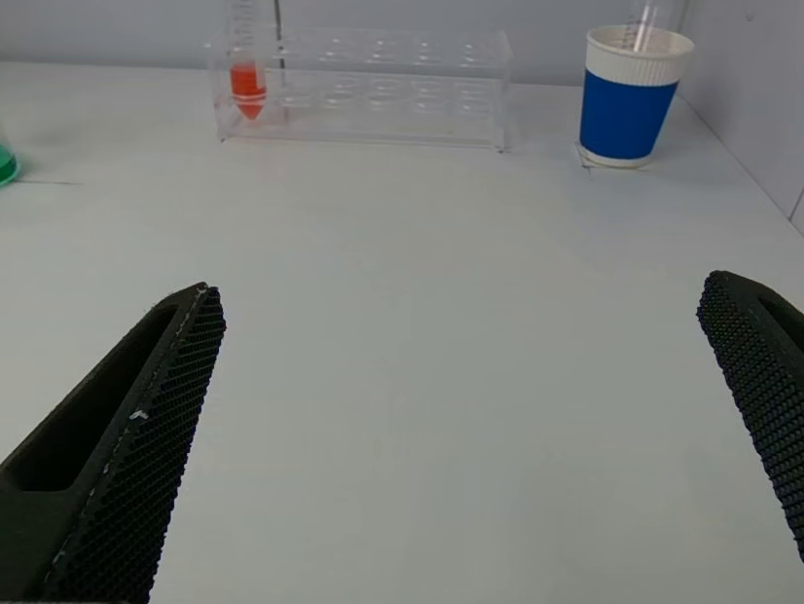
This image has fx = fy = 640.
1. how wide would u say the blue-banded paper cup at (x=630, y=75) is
The estimated width of the blue-banded paper cup at (x=630, y=75) is 6.3 centimetres.
